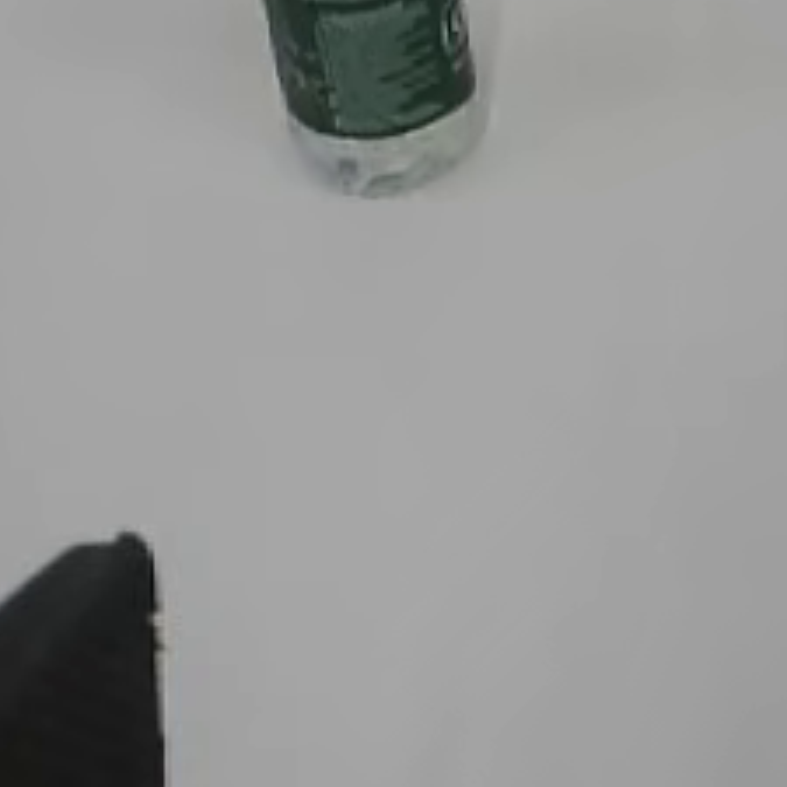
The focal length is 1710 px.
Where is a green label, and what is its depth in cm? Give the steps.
Pixel: (379, 64)
Edges: (276, 67), (465, 32)
Apparent span = sqrt((465 - 276)^2 + (67 - 32)^2) = 192 px
Actual span ≈ 5.7 cm
Depth = focal length * actual span / apparent span = 1710 * 5.7 / 192 = 50.8 cm
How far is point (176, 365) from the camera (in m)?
0.49
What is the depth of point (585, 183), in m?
0.54
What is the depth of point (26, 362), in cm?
49.2
